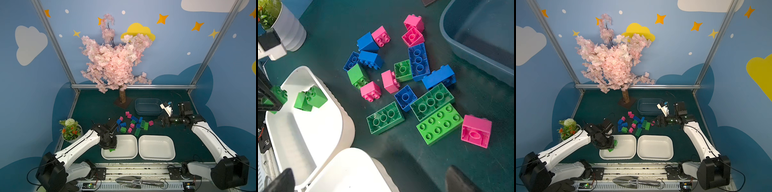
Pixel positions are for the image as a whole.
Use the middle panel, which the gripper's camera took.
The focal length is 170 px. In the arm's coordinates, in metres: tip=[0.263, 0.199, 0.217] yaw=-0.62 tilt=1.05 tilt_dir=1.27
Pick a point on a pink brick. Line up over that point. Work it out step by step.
Pink brick: pixel (476, 131)
Where the gripper would land: (430, 176)
Gap right in the picture ≈ 0.074 m
Gap up in the picture ≈ 0.048 m
Picture right, in the arm's axes = (cos(yaw), sin(yaw)) = (cos(-0.62), sin(-0.62)) = (0.814, -0.581)
Picture up, in the arm's axes = (-sin(yaw), cos(yaw)) = (0.581, 0.814)
Move = gap right × picture right + gap up × picture up = 0.074 × (0.814, -0.581) + 0.048 × (0.581, 0.814) = (0.088, -0.004) m
Target = tip + move = (0.263, 0.199) + (0.088, -0.004) = (0.351, 0.195) m
Distance to move = √(0.088² + (-0.004)²) = 0.088 m
Lined up to begin with (within 0.02 m)? 0.088 ≥ 0.02, so no
